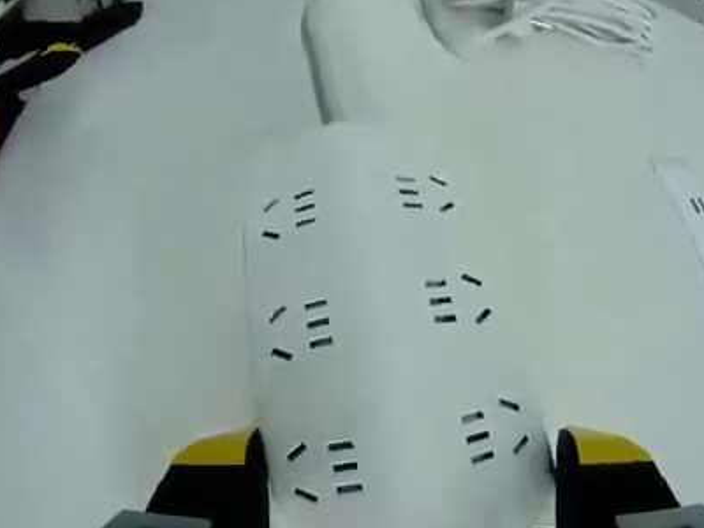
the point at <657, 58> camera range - 262mm
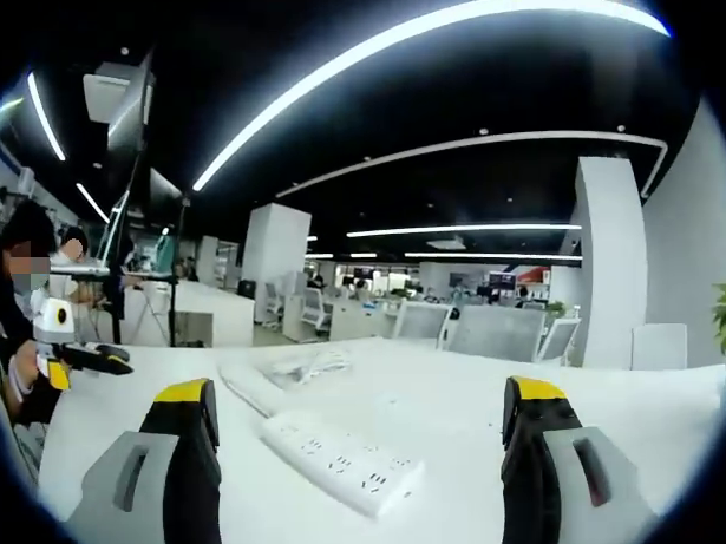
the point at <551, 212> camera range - 3200mm
